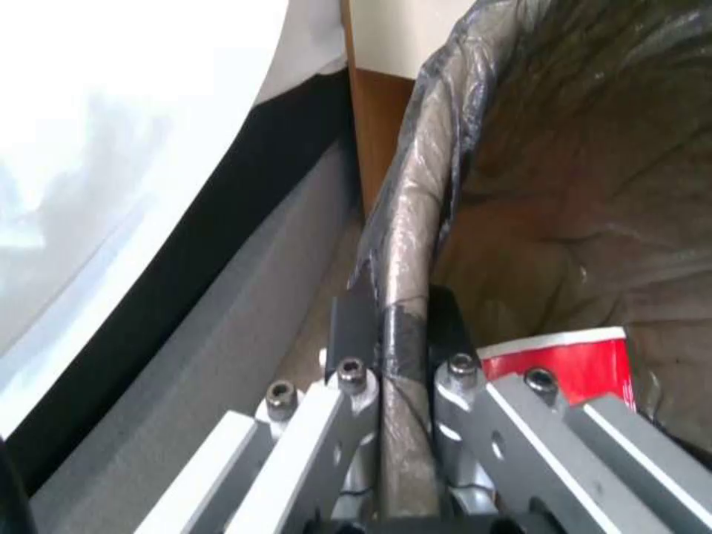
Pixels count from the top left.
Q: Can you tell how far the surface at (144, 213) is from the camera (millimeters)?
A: 260
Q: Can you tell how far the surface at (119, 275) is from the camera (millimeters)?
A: 254
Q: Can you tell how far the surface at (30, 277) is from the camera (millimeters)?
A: 221
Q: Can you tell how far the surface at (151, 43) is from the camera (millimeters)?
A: 251
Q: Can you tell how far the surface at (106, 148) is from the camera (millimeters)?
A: 240
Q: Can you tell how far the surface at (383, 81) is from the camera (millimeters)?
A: 686
